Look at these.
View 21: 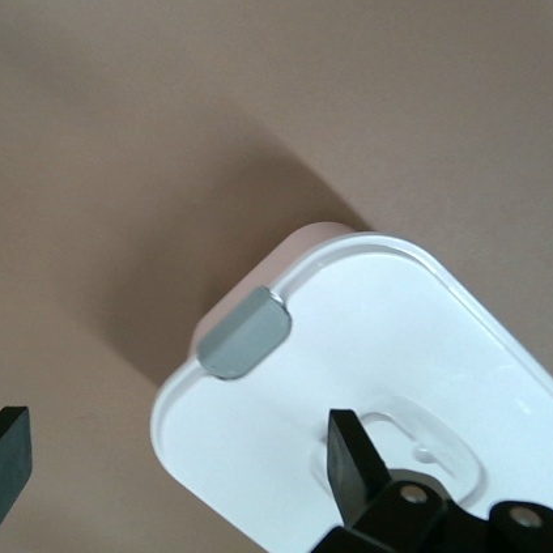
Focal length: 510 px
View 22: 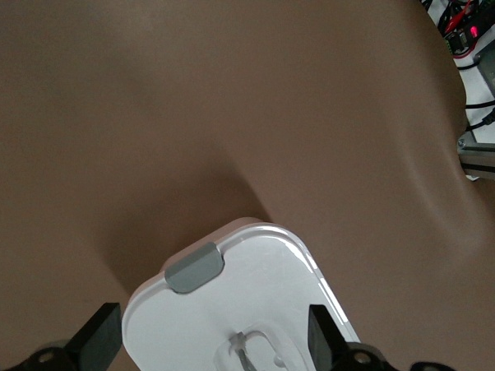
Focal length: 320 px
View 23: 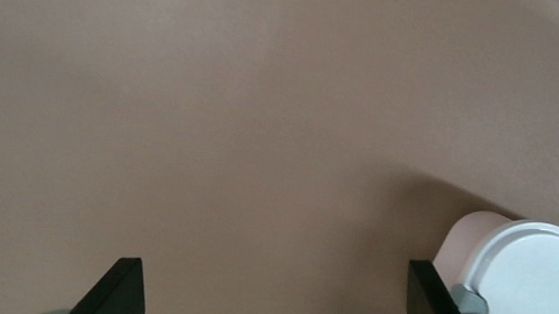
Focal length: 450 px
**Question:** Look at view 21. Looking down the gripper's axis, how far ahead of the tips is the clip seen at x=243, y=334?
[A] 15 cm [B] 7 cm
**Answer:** [A]

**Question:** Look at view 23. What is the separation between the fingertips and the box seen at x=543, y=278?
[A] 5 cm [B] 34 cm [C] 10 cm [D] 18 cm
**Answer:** [B]

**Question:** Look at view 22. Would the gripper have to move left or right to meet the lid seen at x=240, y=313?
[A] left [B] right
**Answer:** [B]

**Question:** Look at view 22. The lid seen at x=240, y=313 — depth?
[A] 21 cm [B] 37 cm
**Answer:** [B]

